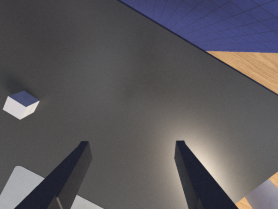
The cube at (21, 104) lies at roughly 14.9 centimeters from the camera.
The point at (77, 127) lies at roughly 18.1 centimeters from the camera.
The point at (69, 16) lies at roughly 13.2 centimeters from the camera.
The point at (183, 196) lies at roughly 22.1 centimeters from the camera.
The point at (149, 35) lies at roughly 13.4 centimeters from the camera.
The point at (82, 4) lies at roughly 12.7 centimeters from the camera.
